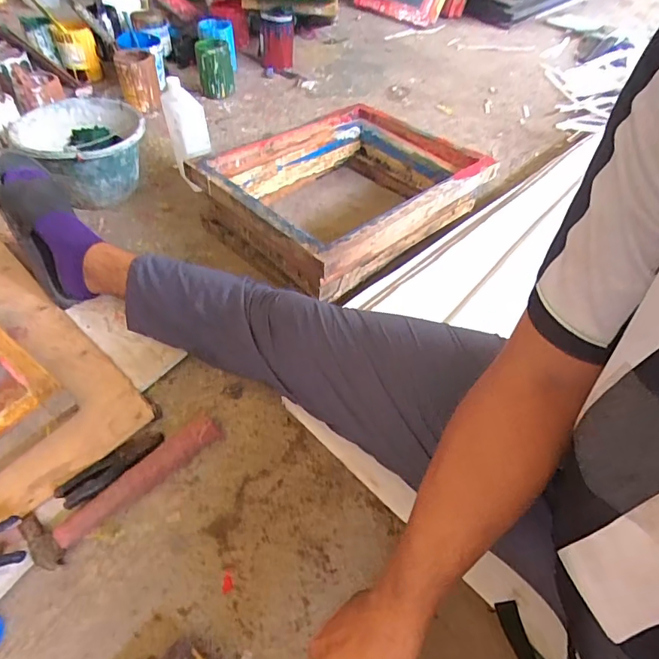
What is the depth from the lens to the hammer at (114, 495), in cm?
62.9
